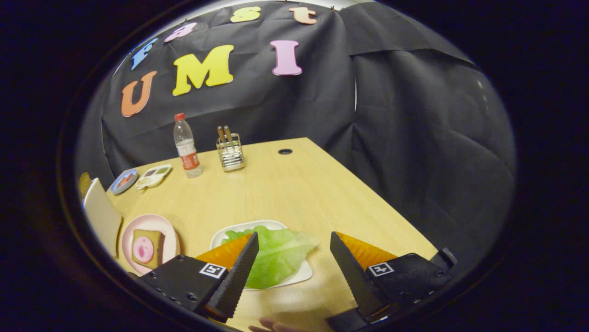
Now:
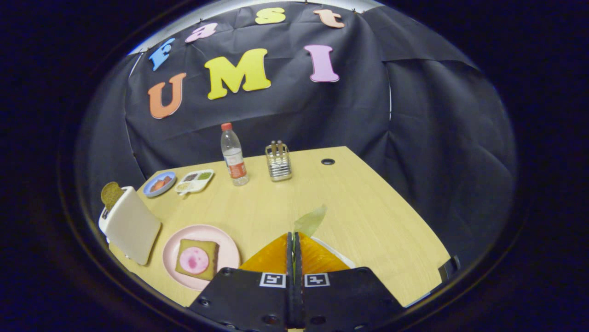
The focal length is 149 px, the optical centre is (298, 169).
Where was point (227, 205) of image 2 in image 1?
[178, 197]
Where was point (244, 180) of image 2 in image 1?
[197, 172]
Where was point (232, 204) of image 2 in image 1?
[183, 196]
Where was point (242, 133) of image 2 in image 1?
[202, 127]
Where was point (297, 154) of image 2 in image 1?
[254, 146]
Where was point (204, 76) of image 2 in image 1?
[171, 73]
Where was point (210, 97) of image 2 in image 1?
[174, 93]
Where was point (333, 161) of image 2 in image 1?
[290, 151]
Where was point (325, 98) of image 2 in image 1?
[287, 92]
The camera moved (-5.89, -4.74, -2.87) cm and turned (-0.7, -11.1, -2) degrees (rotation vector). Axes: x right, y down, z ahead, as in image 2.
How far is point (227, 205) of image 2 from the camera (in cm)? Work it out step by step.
Same point in image 1: (178, 197)
Lens distortion: too large to triangulate
Depth: about 37.9 cm
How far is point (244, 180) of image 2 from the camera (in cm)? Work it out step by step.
Same point in image 1: (197, 172)
Lens distortion: too large to triangulate
Depth: about 48.0 cm
